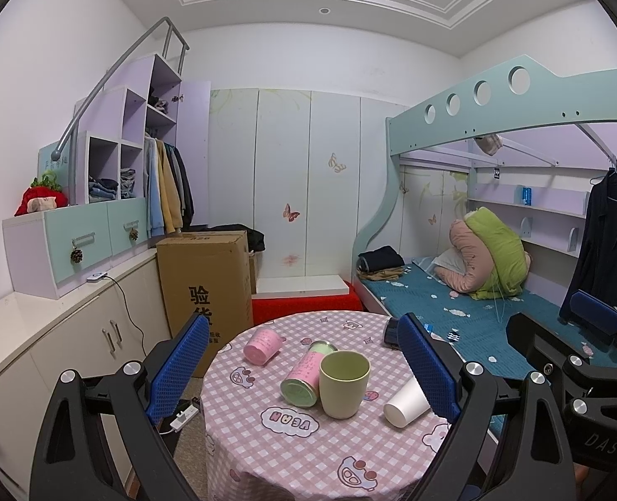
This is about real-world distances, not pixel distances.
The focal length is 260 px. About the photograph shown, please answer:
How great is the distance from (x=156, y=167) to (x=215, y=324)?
3.052 feet

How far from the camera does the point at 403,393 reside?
348mm

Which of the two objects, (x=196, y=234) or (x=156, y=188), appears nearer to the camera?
(x=156, y=188)

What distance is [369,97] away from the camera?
70.05 inches

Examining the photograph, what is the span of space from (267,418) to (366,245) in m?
1.765

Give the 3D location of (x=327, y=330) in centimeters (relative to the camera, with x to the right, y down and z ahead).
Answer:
(5.1, 21.5, 66.0)

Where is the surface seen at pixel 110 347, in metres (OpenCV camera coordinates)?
(-0.722, 0.361, 0.676)

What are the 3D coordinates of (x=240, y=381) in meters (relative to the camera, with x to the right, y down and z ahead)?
(-0.134, 0.264, 0.453)

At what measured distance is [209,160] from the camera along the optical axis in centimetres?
173.0

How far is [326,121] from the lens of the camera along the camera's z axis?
178.5cm

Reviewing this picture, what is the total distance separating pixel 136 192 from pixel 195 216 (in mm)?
593

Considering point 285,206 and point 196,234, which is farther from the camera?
point 285,206

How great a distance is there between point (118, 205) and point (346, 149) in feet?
5.268

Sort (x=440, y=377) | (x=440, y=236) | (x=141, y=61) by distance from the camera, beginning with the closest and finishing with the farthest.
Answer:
(x=440, y=377)
(x=141, y=61)
(x=440, y=236)

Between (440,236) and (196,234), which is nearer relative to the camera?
(196,234)

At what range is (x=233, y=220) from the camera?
185.6 cm

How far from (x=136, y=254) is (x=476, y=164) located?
273.7 centimetres

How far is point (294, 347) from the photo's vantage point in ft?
1.910

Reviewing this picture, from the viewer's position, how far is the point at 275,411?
0.378 meters

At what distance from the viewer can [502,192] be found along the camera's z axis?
1.604m

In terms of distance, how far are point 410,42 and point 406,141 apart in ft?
4.187

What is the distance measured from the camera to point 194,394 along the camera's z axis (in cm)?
116.5

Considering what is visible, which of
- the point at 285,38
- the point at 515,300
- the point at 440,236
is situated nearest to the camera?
the point at 515,300
